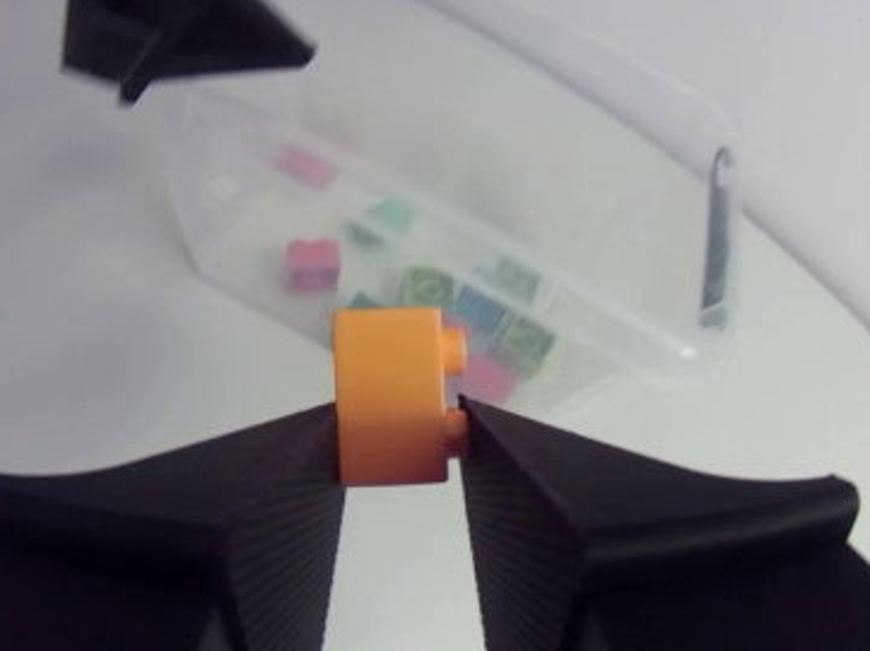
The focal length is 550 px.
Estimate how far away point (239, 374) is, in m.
0.307
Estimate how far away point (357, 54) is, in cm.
34.2
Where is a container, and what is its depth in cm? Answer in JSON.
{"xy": [459, 131], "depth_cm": 35.1}
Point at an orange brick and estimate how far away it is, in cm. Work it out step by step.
Position in the image: (391, 394)
Opposite edges: (401, 307), (401, 483)
Size in pixels = 483 - 307 = 176 px
Real size ≈ 3.1 cm
Distance = focal length · real size / size in pixels = 550 · 3.1 / 176 = 9.7 cm
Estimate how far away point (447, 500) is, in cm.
29.0
